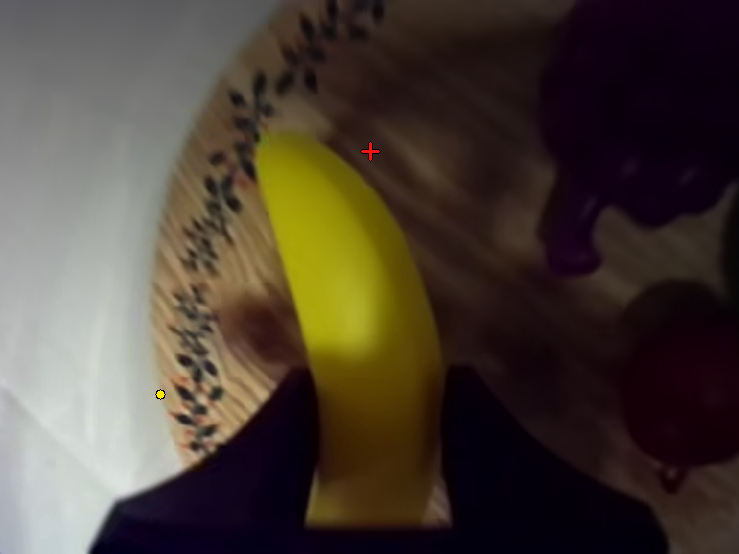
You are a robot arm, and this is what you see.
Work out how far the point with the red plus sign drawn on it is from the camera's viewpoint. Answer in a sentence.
I'd say 193 millimetres.
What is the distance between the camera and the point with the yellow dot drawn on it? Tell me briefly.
Depth: 236 millimetres.
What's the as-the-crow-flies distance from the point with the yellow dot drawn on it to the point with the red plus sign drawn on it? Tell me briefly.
Around 139 millimetres.
